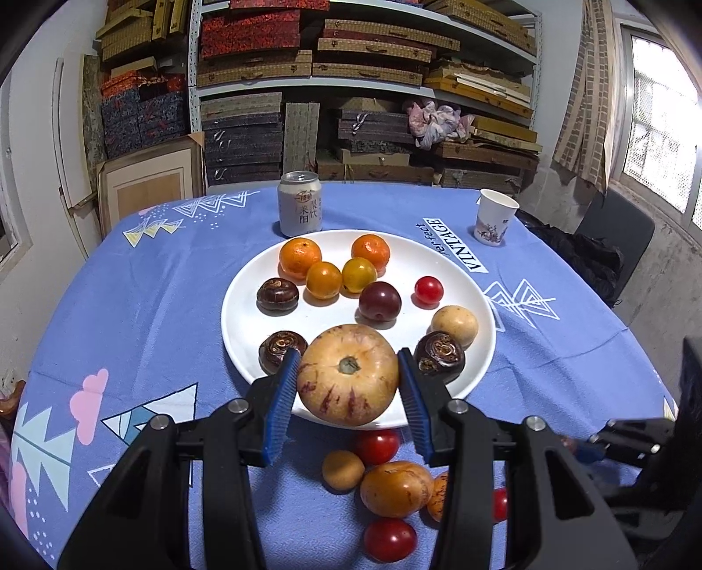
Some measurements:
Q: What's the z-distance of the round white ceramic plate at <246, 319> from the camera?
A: It's roughly 24.0 cm from the lens.
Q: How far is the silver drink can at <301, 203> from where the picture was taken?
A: 35.8 cm from the camera.
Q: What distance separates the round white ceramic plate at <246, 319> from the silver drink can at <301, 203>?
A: It's about 19.1 cm.
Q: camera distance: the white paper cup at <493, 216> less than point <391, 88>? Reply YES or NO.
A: YES
